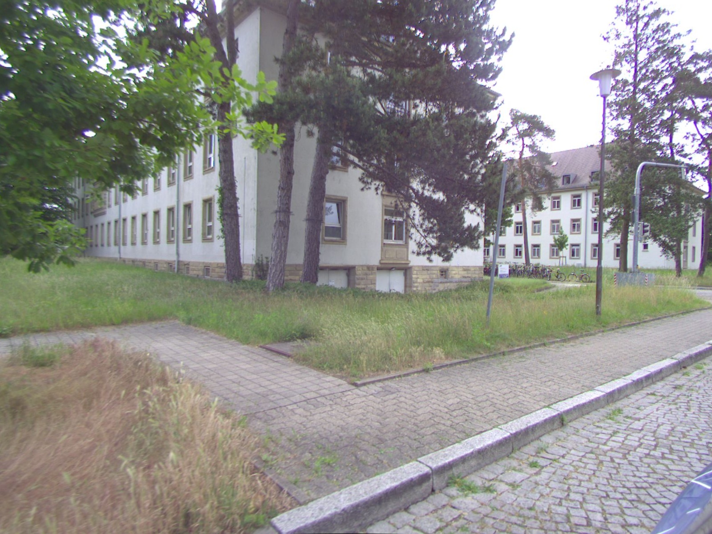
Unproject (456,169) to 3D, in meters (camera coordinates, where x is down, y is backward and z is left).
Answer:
(-3.46, -16.29, -3.71)

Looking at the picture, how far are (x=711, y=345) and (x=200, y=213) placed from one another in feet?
70.2

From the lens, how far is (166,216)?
27.5 metres

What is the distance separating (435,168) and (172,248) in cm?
1870

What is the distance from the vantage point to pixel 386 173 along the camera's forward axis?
760 inches

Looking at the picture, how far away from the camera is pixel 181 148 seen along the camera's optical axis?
392cm

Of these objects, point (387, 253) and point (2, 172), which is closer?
point (2, 172)

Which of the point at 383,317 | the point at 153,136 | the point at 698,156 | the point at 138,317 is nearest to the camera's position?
the point at 153,136

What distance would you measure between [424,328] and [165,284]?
1165cm

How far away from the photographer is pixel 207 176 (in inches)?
888

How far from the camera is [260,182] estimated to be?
1858 cm

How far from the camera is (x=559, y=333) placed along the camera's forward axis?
7.93m

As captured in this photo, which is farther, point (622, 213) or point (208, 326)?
point (622, 213)

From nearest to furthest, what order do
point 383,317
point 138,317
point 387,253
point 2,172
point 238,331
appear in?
point 2,172, point 238,331, point 383,317, point 138,317, point 387,253

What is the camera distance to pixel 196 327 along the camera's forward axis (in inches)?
320

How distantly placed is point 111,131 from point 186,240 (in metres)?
22.4

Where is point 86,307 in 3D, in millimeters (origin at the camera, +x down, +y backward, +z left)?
(754, -8509, 5236)

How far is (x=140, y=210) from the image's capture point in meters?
32.0

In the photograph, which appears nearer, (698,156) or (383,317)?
(383,317)

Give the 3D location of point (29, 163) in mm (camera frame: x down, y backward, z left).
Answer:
(-649, -2854, 2137)

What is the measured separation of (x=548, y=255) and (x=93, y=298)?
6659cm

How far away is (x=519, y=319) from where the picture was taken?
8.48 metres

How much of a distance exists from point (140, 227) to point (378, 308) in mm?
28852
